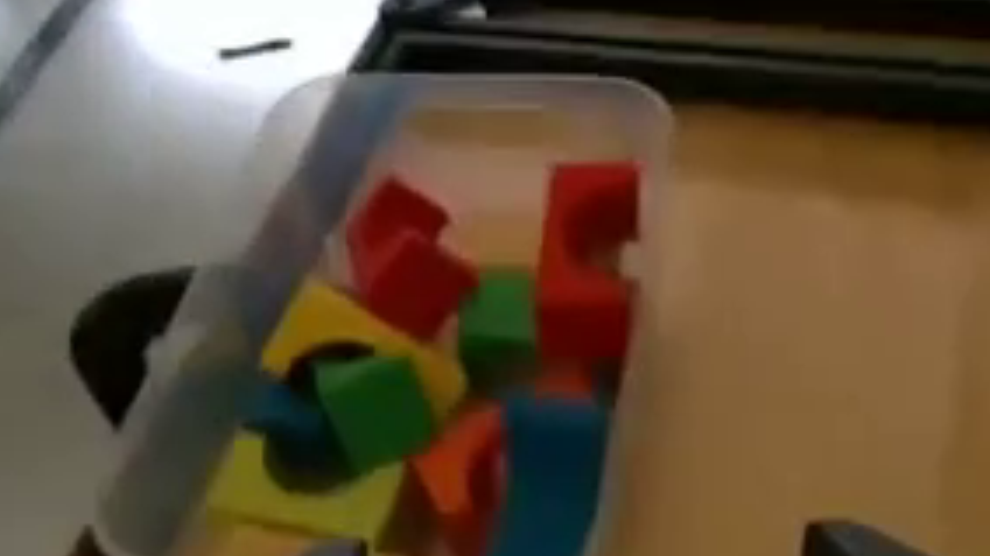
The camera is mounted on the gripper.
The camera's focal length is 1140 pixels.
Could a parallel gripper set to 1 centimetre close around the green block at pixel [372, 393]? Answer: No
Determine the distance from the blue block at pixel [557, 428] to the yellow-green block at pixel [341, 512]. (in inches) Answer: 2.9 inches
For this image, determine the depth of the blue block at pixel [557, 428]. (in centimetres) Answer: 31.5 centimetres
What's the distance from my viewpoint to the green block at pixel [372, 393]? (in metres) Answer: 0.343 metres
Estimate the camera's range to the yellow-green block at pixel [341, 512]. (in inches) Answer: 13.6 inches
